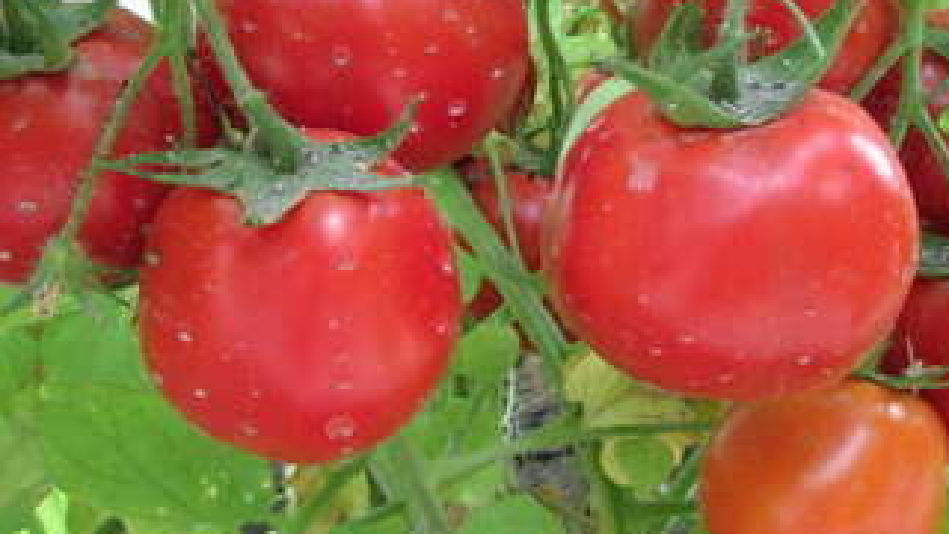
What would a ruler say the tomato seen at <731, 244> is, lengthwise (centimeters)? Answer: 7.3 centimeters.
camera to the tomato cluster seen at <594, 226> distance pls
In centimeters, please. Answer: The camera is 44.3 centimeters from the tomato cluster seen at <594, 226>.
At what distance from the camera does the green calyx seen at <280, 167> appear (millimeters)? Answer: It's 437 millimeters away.
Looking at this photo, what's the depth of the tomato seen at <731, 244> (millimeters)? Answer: It's roughly 431 millimeters from the lens.
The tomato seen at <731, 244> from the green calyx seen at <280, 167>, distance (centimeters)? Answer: About 9.1 centimeters.
